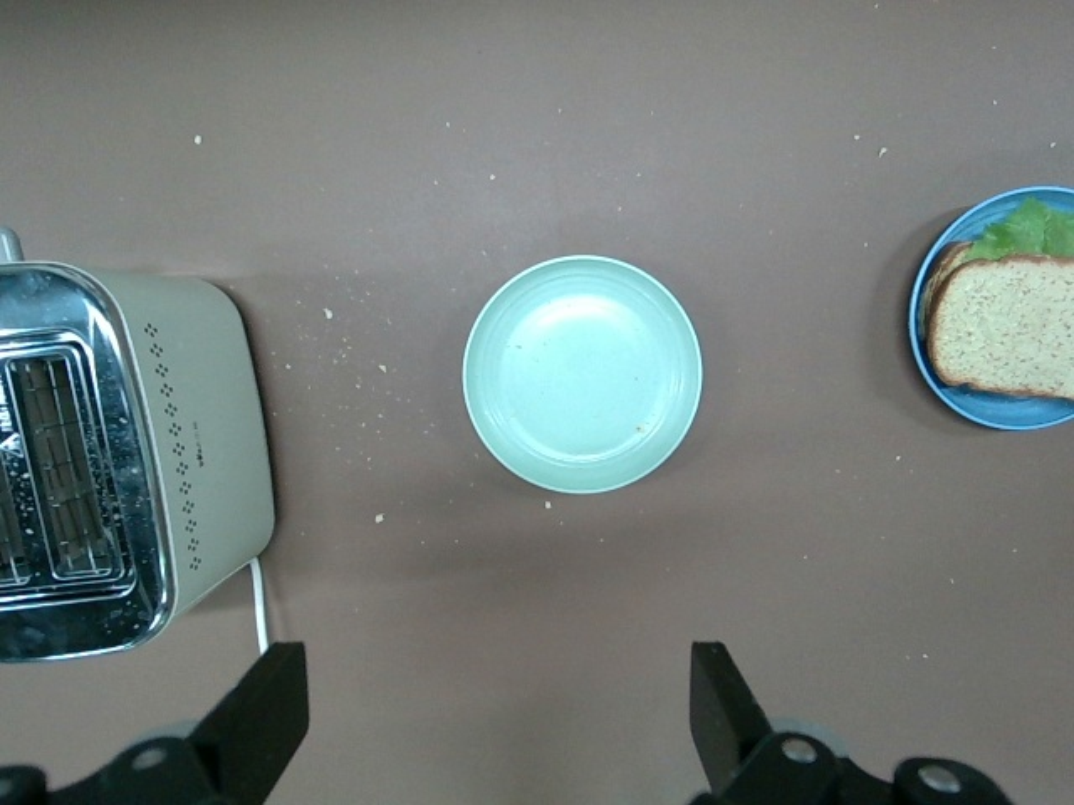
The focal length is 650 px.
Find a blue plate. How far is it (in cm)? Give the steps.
Position in the image: (583, 353)
Edges: (464, 374), (700, 374)
Size in pixels = 700 − 464 = 236 px
True size ≈ 19.7 cm
Distance from the camera = focal length × true size / size in pixels = 650 × 19.7 / 236 = 54.3 cm
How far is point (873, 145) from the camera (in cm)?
53.2
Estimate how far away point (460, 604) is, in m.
0.59
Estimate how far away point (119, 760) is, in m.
0.10
